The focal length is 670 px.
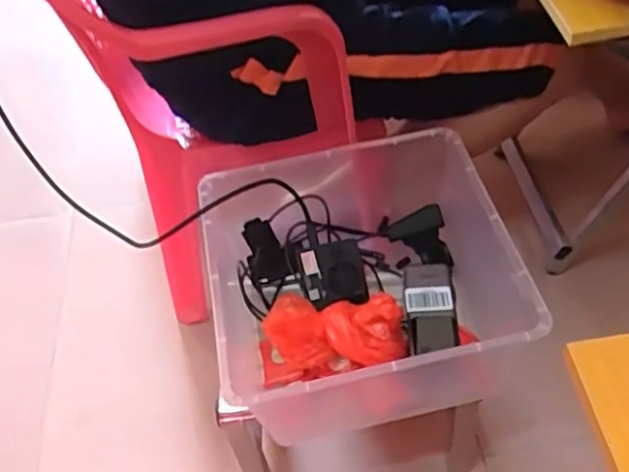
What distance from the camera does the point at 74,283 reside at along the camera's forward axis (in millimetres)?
1317

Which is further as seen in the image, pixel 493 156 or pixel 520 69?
pixel 493 156

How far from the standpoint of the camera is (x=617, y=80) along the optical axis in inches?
50.30

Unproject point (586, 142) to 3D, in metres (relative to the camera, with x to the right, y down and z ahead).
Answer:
(0.552, -0.188, 1.348)

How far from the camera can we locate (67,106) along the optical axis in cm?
118.2

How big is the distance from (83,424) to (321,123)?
0.853 m

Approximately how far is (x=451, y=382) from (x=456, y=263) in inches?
7.47

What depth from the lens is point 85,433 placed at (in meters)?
1.344

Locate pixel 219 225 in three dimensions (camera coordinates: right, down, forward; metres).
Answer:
(-0.107, -0.011, 0.779)

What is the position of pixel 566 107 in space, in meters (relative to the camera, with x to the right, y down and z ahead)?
(0.485, -0.247, 1.287)

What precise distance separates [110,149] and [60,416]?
58.8cm

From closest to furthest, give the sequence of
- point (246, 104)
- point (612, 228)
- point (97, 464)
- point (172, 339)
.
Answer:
1. point (246, 104)
2. point (612, 228)
3. point (172, 339)
4. point (97, 464)

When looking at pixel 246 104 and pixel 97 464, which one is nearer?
pixel 246 104

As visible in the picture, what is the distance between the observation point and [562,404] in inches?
33.07

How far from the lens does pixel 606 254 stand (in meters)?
1.083

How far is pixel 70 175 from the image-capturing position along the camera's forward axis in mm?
1337

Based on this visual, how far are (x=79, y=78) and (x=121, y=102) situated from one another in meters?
0.324

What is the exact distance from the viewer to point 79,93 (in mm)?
1130

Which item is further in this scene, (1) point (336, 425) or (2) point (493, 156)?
(2) point (493, 156)

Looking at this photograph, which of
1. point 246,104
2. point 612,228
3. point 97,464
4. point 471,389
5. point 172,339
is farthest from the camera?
point 97,464

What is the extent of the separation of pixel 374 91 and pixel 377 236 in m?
0.177

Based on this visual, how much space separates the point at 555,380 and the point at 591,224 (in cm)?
29.0

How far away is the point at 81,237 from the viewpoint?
1.238 m
